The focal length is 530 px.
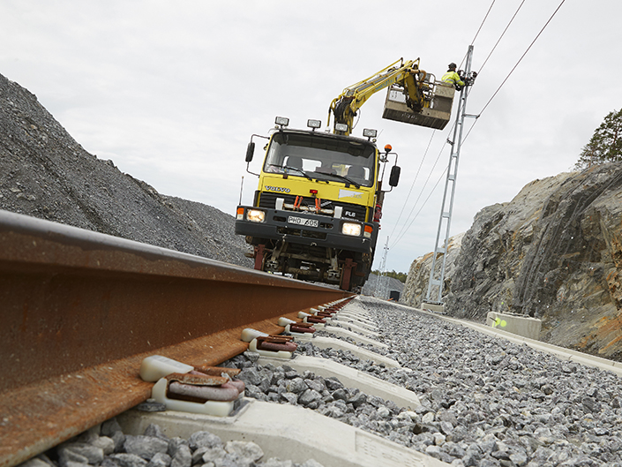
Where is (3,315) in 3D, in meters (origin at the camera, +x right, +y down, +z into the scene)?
(-0.63, 0.17, 1.05)

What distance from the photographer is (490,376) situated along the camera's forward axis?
3892 mm

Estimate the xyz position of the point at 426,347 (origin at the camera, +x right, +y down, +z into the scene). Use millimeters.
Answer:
(1114, 1100, 5170)

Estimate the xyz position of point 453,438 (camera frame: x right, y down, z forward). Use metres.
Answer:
(0.58, 0.83, 2.17)

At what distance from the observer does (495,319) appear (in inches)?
443

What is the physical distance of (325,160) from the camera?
10.4 m

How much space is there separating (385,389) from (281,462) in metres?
1.25

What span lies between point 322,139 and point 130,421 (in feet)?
30.7

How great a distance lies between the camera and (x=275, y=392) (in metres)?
2.03

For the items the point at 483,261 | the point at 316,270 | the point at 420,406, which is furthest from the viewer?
the point at 483,261

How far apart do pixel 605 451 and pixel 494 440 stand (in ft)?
2.13

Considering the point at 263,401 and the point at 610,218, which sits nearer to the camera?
the point at 263,401

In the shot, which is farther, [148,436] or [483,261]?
[483,261]

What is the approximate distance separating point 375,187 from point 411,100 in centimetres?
558

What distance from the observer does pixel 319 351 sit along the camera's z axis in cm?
321

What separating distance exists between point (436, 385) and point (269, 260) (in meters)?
7.77

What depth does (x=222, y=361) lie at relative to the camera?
6.96ft

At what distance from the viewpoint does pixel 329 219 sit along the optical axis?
9742 millimetres

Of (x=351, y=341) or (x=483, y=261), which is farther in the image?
(x=483, y=261)

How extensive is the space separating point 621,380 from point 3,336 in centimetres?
499

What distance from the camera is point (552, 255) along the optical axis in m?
17.3

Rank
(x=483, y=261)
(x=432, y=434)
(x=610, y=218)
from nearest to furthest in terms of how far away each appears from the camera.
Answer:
1. (x=432, y=434)
2. (x=610, y=218)
3. (x=483, y=261)

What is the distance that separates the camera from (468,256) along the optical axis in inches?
1295
